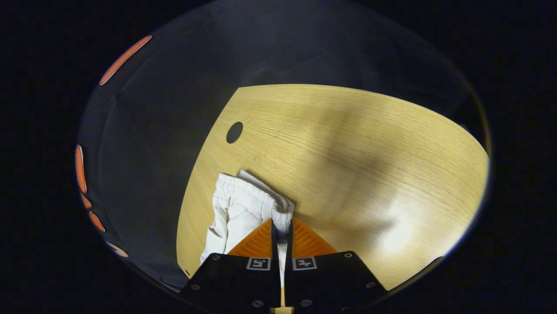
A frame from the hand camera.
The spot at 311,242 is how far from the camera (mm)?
90 millimetres from the camera.

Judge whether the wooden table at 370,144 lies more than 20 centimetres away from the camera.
No.

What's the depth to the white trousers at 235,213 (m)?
Close to 0.195 metres.

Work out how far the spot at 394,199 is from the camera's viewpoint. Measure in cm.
10.4 centimetres, roughly.

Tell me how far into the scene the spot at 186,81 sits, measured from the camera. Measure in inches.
Depth: 10.3 inches.

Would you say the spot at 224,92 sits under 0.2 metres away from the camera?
No.

